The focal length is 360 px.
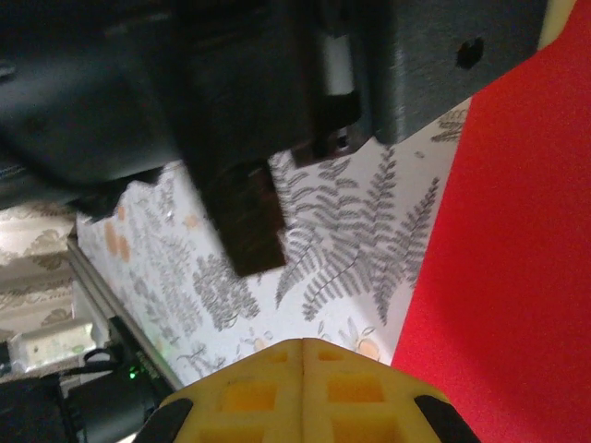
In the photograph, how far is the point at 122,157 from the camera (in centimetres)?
6.7

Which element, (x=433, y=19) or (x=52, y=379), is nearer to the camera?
(x=433, y=19)

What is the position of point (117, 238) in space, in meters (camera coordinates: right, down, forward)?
(-0.189, 0.018, 0.375)

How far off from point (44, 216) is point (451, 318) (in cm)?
59.0

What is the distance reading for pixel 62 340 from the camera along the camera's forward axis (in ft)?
1.510

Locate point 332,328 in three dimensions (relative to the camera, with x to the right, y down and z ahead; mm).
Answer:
(16, 49, 166)

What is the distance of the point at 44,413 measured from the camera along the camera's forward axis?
0.939 feet

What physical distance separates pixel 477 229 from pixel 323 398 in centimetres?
7.7

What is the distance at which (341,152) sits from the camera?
0.273ft

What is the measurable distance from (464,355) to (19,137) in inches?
5.28

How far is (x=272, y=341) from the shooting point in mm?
202

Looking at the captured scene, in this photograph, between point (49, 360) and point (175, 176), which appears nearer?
point (175, 176)

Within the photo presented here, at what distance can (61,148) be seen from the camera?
62mm

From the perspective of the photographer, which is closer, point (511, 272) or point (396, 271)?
point (511, 272)

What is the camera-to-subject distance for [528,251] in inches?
4.05

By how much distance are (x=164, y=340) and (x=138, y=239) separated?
0.095 m

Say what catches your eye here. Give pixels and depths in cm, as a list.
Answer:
- paper (517, 259): 10.5 cm

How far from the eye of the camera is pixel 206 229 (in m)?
0.237
